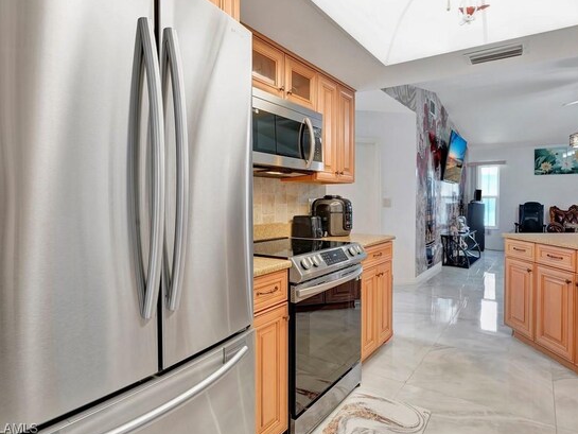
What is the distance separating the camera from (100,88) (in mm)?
795

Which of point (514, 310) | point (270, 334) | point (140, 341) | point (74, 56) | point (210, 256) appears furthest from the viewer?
point (514, 310)

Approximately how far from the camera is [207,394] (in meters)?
1.08

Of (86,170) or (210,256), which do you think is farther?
(210,256)

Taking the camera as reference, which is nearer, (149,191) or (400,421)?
(149,191)

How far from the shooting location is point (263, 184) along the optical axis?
8.45ft

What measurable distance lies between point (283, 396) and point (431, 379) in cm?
125

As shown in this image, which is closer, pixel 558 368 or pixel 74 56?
pixel 74 56

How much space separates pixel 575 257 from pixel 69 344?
2.95m

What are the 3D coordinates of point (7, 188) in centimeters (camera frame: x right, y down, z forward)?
(-52, -5, 66)

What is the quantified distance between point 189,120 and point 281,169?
132 centimetres

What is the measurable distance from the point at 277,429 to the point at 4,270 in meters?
1.45

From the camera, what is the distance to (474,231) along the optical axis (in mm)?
7595

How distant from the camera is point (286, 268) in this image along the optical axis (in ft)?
5.56

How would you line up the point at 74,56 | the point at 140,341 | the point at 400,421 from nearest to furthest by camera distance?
the point at 74,56
the point at 140,341
the point at 400,421

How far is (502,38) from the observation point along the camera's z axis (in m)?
2.07

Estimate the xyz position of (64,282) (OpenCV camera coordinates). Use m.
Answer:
(-0.47, 0.14, 0.74)

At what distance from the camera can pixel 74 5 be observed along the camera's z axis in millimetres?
751

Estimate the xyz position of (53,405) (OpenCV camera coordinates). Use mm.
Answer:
(-487, 392, 735)

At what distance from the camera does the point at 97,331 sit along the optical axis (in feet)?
2.62

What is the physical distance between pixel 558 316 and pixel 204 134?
2.86m

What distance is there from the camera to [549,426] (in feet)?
6.01

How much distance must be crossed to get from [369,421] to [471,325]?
1984 millimetres
